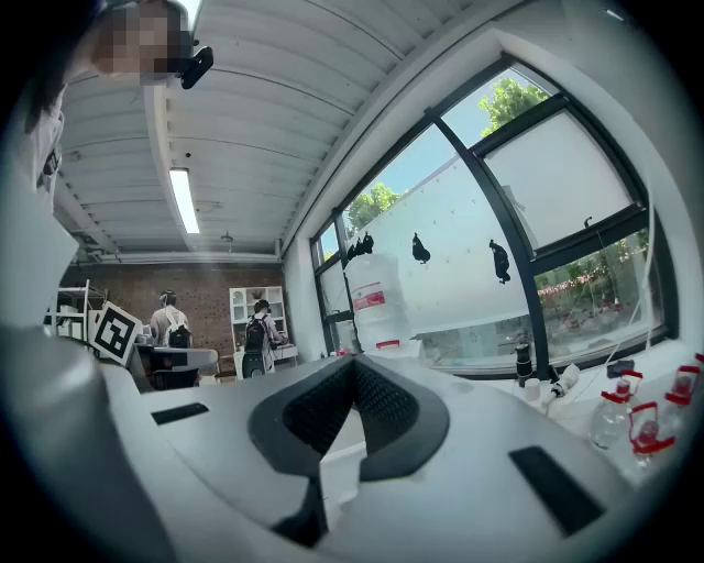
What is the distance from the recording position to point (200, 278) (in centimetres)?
274.2

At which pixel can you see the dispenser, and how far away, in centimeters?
(378, 320), 71.9 centimeters

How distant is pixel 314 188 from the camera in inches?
81.62

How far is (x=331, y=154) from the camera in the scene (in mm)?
1682

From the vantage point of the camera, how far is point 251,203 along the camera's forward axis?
2.28 m

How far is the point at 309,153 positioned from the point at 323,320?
2.51 m

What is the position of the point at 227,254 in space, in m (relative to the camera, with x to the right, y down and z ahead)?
(-2.580, -0.448, 2.892)

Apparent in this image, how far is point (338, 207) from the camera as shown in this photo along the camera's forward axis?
2.38 metres

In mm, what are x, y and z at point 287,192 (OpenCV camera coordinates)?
(-1011, -1284, 2290)

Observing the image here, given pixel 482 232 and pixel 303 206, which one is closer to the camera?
pixel 482 232

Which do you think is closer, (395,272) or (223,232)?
(395,272)

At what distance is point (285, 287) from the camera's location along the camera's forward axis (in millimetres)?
3744

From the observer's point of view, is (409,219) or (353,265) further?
(409,219)

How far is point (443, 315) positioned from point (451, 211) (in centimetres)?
81.0

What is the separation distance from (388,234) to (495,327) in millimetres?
1240

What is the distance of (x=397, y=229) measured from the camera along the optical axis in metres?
1.56

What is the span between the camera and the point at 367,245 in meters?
1.90

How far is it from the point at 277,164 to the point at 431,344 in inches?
103.86
